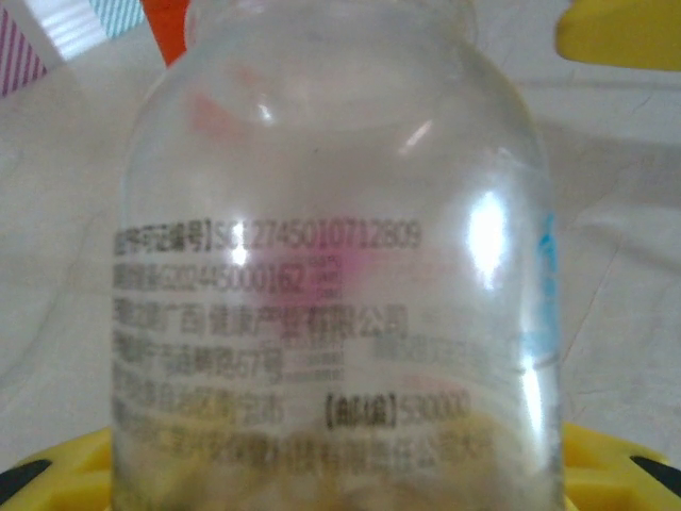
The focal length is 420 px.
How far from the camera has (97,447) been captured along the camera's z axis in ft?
0.215

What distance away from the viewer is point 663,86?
0.370 meters

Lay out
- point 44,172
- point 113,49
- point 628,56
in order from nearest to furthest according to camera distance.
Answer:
point 628,56
point 44,172
point 113,49

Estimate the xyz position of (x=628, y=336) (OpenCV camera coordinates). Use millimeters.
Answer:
(167, 45, 234)

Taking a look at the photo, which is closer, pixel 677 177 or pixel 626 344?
pixel 626 344

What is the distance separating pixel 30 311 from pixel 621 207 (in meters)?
0.418

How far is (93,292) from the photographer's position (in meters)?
0.289

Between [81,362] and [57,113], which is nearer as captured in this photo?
[81,362]

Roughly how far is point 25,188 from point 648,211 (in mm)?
500

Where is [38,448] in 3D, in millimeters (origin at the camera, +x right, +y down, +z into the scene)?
(-162, 105, 227)

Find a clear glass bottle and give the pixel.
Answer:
(330,266)

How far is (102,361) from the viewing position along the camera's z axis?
0.838 feet

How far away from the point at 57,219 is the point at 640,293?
424 millimetres

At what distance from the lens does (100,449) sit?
6.5 cm

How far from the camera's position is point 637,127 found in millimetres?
340

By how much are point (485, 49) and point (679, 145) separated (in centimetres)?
20.5

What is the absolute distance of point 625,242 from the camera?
273mm

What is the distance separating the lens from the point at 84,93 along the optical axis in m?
0.460
